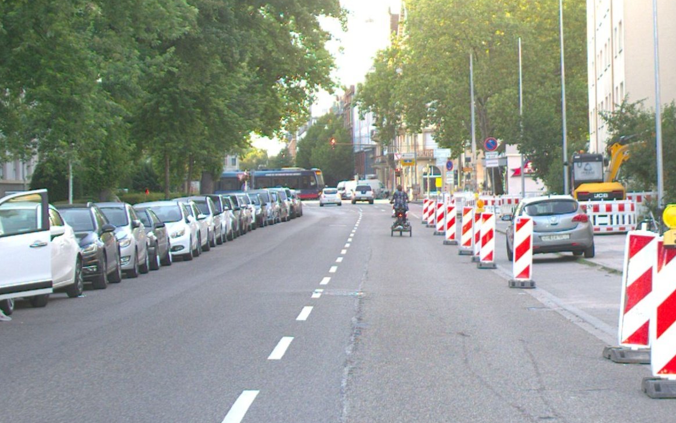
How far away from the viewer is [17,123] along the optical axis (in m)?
49.0

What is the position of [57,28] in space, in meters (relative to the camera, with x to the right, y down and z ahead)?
(-6.80, -4.41, 48.64)

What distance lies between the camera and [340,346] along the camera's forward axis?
20500mm

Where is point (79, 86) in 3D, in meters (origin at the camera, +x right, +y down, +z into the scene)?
(-6.12, -2.95, 47.44)

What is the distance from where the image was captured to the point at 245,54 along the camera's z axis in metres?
75.8

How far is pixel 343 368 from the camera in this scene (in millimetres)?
17606

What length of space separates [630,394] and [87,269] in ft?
51.5

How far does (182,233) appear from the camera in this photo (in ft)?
147

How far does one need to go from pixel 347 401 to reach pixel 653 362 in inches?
166

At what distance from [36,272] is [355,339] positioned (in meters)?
4.92

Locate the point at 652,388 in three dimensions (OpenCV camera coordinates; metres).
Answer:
(2.50, 1.40, 15.74)

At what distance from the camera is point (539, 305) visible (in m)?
27.9

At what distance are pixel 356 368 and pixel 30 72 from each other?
3162 centimetres

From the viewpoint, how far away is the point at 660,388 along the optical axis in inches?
601

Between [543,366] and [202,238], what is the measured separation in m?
30.3

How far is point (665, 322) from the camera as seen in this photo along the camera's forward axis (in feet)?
59.6

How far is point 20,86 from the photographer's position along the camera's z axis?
53733 millimetres
